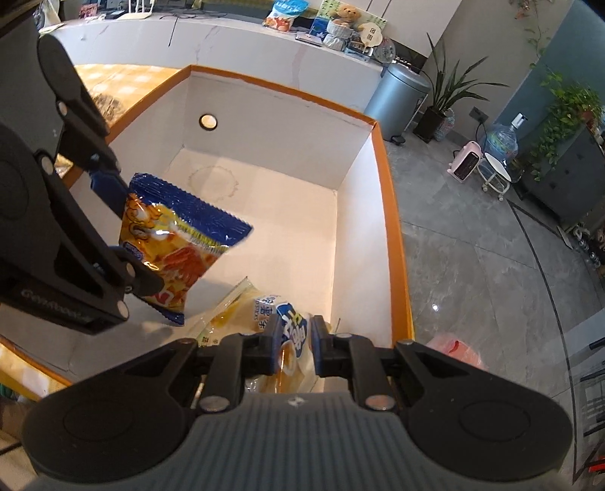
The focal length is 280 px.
whether the surface at (262, 206) is farther from the viewer than the box at (393, 211) Yes.
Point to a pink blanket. I can't spot any pink blanket.
